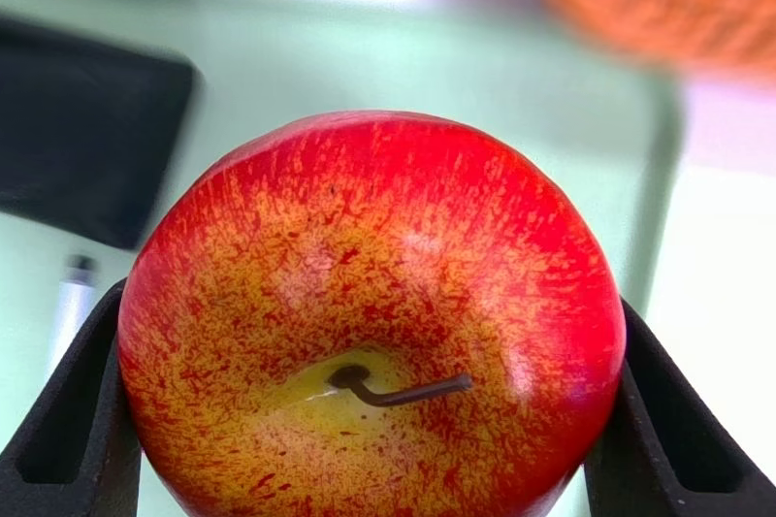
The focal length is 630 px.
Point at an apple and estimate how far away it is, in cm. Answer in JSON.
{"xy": [371, 336], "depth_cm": 8.1}
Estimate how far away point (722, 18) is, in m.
0.226
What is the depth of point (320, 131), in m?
0.082
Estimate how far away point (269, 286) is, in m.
0.079
